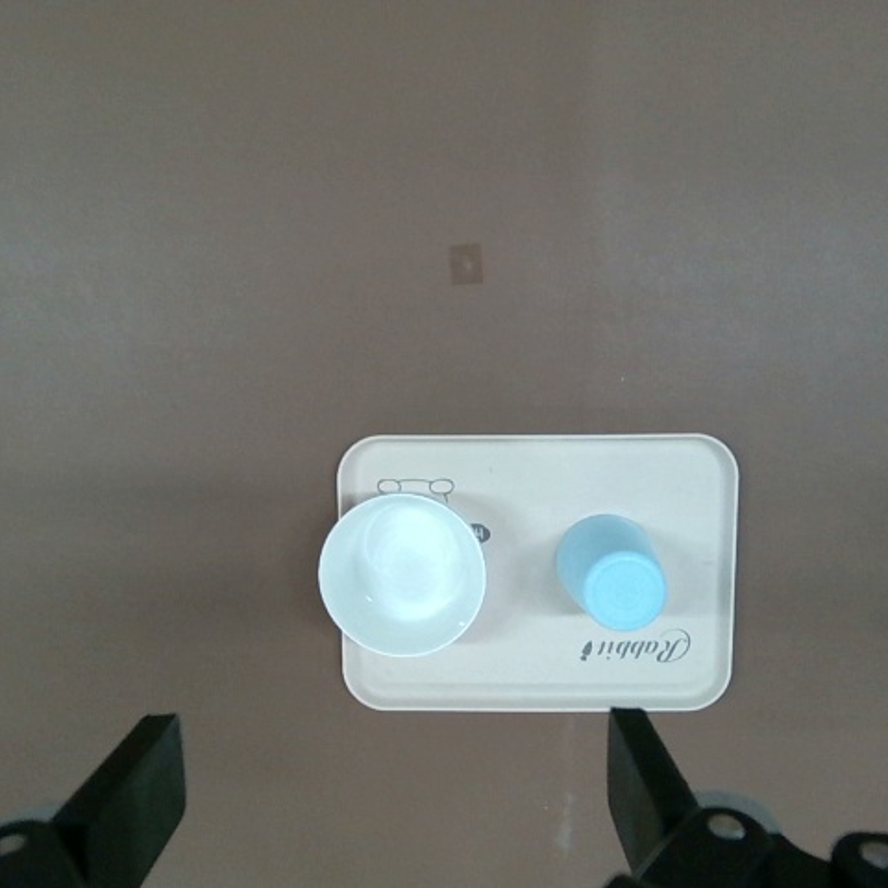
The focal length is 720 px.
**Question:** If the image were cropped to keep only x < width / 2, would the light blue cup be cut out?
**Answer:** yes

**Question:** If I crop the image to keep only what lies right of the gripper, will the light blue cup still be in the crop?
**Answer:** yes

